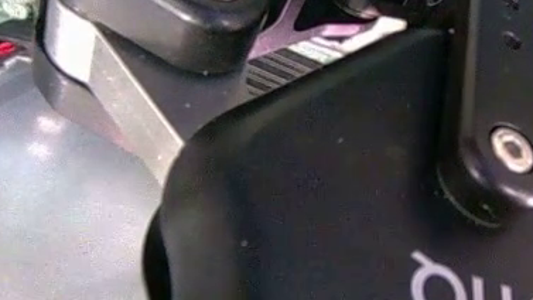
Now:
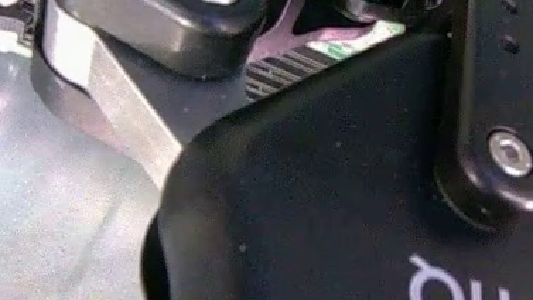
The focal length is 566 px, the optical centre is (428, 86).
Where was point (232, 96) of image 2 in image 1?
on the gripper
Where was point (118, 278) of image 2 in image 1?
hidden
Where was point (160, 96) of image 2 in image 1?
on the gripper
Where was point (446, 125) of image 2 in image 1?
on the gripper
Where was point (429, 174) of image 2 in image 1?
on the gripper
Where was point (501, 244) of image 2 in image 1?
on the gripper
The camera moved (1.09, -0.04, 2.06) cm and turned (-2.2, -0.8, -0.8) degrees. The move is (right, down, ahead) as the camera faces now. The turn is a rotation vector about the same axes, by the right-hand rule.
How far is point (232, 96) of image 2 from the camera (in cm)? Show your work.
Same point in image 1: it moves with the camera, so can't triangulate
Depth ~ 7.3 cm
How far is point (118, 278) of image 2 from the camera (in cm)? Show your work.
Same point in image 1: hidden, so can't triangulate
Depth ~ 16.3 cm
